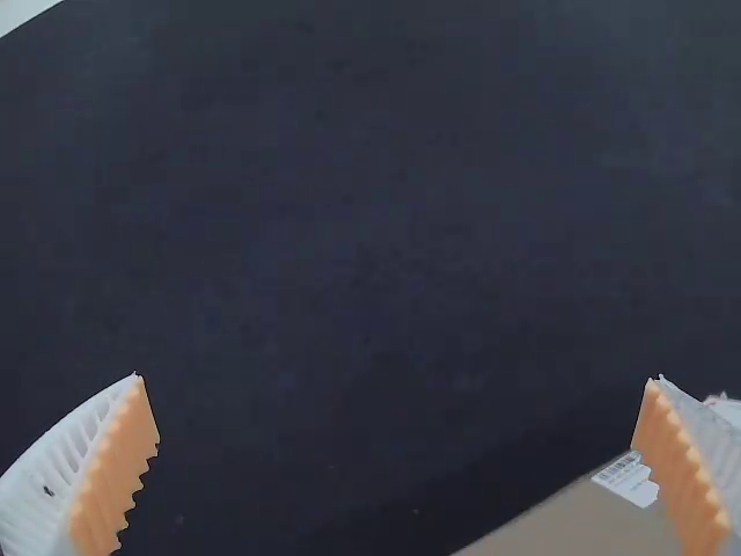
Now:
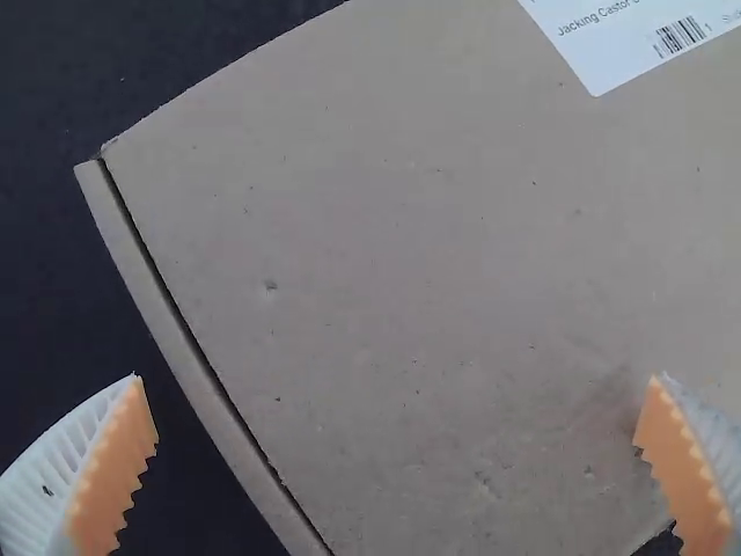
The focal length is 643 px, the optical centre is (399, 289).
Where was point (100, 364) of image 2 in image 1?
out of view
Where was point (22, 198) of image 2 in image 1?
[246, 531]
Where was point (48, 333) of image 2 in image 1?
out of view
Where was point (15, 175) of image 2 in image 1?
[238, 512]
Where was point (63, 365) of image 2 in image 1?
out of view
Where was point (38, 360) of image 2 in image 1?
out of view
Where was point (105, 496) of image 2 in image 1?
on the gripper
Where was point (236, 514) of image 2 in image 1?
out of view
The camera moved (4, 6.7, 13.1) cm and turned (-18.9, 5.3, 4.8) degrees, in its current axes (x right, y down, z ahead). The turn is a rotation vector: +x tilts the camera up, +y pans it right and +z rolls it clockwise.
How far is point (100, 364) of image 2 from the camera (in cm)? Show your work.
Same point in image 1: out of view, so can't triangulate
Depth: about 19.8 cm
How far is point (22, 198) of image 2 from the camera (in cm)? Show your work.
Same point in image 1: (246, 531)
Lens distortion: too large to triangulate
Depth: about 20.6 cm
